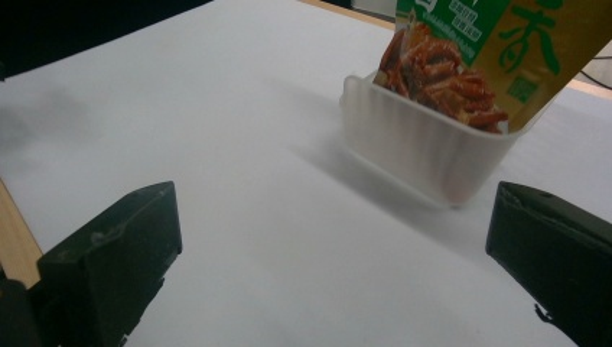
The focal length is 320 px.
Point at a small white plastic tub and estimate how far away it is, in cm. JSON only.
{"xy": [439, 155], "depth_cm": 23.0}
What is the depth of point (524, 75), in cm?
19.1
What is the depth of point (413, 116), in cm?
22.8
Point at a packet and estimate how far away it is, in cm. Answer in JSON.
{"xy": [482, 57], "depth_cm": 20.9}
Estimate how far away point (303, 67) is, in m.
0.422
